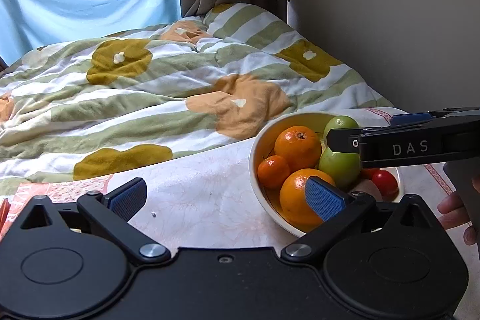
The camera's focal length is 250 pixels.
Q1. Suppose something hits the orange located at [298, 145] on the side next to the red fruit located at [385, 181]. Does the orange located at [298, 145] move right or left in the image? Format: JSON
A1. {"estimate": "left"}

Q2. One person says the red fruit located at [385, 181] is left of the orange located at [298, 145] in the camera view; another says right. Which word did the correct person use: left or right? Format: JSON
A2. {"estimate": "right"}

